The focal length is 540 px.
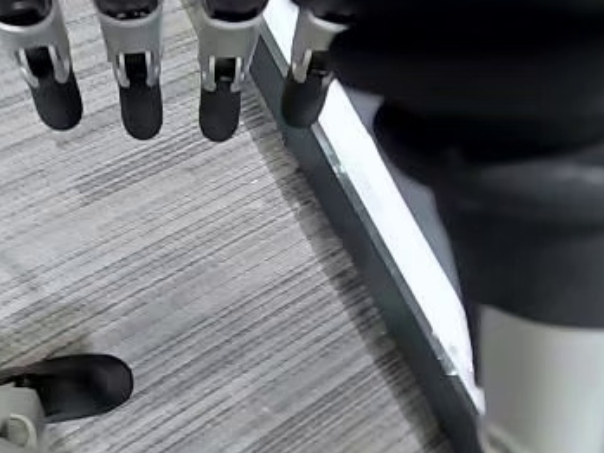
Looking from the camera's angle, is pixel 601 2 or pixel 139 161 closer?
pixel 601 2

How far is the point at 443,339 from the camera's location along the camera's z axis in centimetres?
58.9

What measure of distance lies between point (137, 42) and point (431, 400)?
0.661 m

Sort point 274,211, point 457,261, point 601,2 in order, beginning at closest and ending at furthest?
point 601,2, point 457,261, point 274,211

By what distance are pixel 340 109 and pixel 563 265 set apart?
539mm

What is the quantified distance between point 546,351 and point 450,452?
75.0 centimetres

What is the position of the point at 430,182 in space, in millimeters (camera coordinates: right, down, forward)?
(14, -5, 63)

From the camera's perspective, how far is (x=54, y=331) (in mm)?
565

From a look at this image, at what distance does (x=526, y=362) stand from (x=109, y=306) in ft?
1.914

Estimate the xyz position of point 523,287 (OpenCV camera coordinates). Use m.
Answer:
(0.024, 0.007, 0.064)

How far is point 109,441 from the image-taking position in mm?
568

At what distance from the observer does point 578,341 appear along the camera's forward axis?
0.067 m

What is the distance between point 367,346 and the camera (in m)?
0.724

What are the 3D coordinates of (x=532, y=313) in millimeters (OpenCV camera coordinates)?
(26, 10, 67)

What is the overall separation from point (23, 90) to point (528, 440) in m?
0.660

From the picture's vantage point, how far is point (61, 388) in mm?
527

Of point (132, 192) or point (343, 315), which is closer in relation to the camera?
point (132, 192)

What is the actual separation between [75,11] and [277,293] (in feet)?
1.406

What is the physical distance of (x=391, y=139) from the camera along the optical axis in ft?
0.223

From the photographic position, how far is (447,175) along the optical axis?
5.9 centimetres

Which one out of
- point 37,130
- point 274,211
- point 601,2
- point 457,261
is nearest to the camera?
point 601,2

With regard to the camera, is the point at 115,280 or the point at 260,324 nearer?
the point at 115,280

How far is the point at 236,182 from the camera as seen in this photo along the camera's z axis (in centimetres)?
69.0
